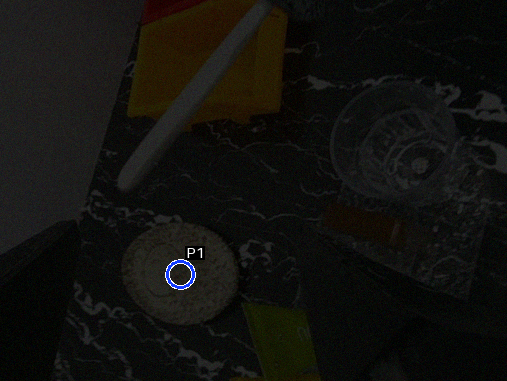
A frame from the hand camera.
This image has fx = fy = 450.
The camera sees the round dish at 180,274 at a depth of 0.53m.
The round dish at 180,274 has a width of 0.12m.
